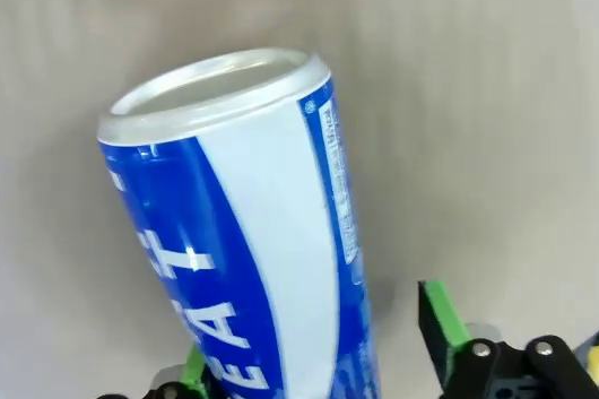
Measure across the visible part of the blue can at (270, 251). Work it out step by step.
Actual size ≈ 4.7 cm
Opposite edges: (155, 271), (357, 237)
Apparent size = √((357 - 155)² + (271 - 237)²) = 205 px
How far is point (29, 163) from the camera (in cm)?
9.4
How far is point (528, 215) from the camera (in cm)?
14.5
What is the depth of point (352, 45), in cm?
9.9
